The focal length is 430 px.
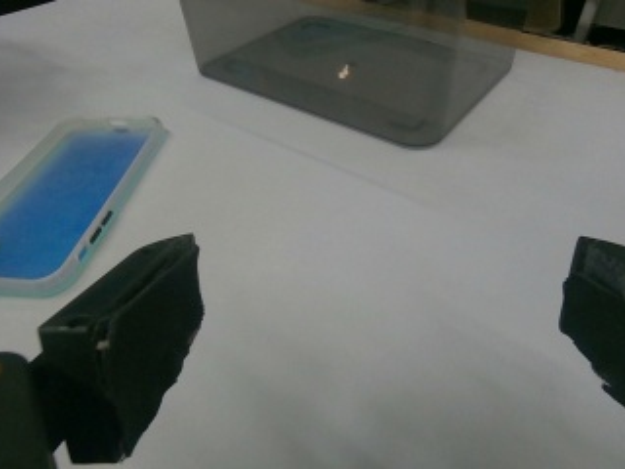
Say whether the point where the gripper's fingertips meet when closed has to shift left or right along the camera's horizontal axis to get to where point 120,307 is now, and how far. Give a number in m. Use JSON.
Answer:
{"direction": "left", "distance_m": 0.045}

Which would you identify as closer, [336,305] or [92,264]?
[336,305]

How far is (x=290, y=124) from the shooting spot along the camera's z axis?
29.8 centimetres

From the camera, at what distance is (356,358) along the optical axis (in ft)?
0.562

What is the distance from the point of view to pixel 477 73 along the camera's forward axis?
10.77 inches

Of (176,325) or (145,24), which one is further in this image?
(145,24)

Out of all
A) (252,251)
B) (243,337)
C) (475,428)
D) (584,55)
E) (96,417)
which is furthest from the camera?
(584,55)

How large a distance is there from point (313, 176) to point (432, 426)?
0.154 meters

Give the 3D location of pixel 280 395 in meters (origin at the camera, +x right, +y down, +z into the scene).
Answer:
(-0.012, 0.062, 0.163)

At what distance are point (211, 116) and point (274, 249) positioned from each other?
0.476 ft

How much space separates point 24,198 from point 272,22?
0.607ft

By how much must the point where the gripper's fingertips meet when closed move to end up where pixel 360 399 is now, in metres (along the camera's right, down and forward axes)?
(0.003, 0.054, 0.048)

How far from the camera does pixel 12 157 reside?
29.0cm

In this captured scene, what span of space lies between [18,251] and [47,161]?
8.3 cm

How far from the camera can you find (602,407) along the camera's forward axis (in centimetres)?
14.9

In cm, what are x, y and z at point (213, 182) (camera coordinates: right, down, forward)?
(-5.8, -3.1, 25.8)

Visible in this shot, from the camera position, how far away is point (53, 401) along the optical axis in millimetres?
65

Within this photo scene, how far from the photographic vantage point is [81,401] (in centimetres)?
6.4

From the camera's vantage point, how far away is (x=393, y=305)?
0.187 meters

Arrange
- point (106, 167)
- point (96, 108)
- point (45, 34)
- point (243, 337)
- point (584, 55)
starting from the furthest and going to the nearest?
point (45, 34), point (584, 55), point (96, 108), point (106, 167), point (243, 337)

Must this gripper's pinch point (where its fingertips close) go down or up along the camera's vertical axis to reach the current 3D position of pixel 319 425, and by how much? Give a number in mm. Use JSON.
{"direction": "down", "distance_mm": 61}

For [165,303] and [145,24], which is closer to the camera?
[165,303]

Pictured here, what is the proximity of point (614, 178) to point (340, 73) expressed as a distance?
175 millimetres

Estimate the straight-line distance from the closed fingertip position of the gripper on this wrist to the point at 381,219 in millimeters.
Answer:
118

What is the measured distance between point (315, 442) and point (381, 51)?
0.202m

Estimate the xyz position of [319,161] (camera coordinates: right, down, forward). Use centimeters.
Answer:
(0.5, -4.6, 26.6)

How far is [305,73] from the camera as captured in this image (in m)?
0.286
